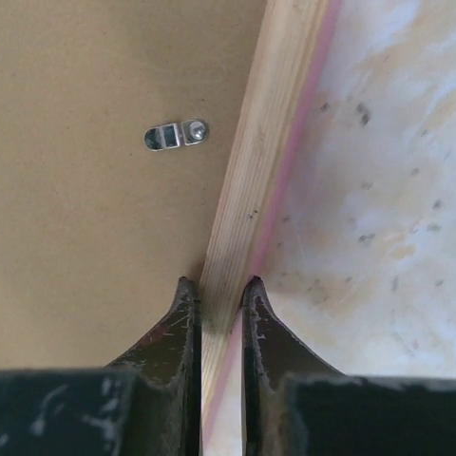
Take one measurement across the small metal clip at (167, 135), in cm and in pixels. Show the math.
Real size ≈ 2.3 cm
Edge pixels: (144, 140), (207, 129)
Size in pixels = √((207 − 144)² + (140 − 129)²) = 64 px
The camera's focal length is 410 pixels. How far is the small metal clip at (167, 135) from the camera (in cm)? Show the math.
Distance from the camera = focal length × real size ÷ size in pixels = 410 × 2.3 ÷ 64 = 14.7 cm
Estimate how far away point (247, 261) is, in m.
0.138
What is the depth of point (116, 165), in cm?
15.7
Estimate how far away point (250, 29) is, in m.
0.125
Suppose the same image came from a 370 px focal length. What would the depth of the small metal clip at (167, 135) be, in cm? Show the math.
Distance from the camera = focal length × real size ÷ size in pixels = 370 × 2.3 ÷ 64 = 13.3 cm
